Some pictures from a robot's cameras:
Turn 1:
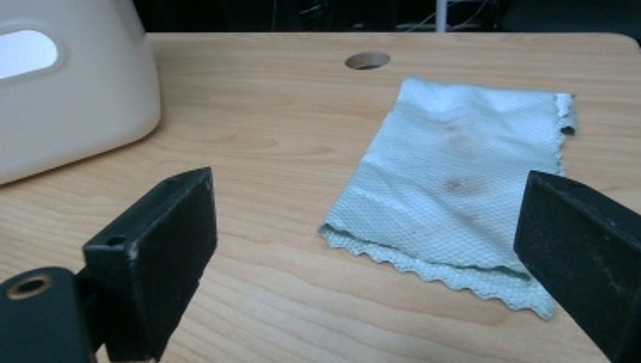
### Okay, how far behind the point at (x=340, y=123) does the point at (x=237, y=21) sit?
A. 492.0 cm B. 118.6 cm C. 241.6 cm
B

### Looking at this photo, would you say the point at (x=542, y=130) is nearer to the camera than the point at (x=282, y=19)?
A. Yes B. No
A

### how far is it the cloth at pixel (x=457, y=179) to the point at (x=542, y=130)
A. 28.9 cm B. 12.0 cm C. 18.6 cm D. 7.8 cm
D

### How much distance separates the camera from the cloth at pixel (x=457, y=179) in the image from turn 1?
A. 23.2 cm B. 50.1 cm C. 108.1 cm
A

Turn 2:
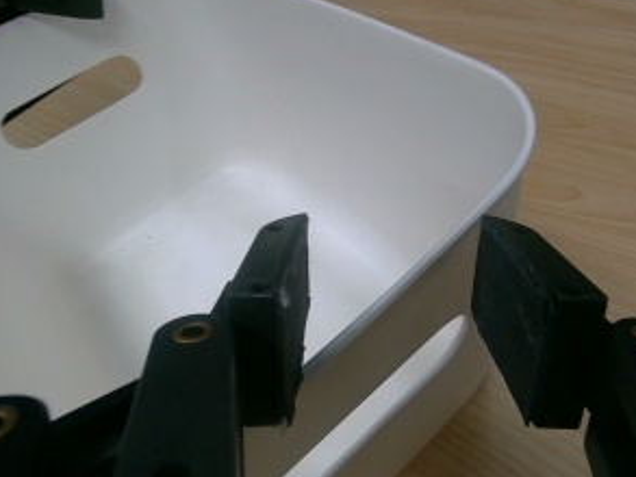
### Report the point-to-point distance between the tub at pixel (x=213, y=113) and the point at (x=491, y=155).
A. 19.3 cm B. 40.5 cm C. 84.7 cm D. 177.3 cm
A

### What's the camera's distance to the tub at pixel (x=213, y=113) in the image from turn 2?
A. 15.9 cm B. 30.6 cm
B

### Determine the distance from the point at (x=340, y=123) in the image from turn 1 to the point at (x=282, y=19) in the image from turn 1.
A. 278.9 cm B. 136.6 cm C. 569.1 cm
B

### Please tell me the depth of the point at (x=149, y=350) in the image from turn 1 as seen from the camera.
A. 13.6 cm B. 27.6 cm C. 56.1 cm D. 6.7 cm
D

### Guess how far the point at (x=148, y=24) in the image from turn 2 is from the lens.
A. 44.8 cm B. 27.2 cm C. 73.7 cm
B

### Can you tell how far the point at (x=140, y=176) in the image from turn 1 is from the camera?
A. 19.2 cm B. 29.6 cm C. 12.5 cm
B

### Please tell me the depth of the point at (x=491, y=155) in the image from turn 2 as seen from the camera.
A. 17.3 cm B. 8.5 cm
A

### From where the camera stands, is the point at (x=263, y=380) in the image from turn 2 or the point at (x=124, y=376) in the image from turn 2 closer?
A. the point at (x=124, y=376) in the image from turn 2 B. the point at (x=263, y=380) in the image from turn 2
B

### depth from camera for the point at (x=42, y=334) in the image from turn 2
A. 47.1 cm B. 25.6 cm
B

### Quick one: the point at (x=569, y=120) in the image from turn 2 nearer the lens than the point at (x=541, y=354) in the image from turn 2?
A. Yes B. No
B

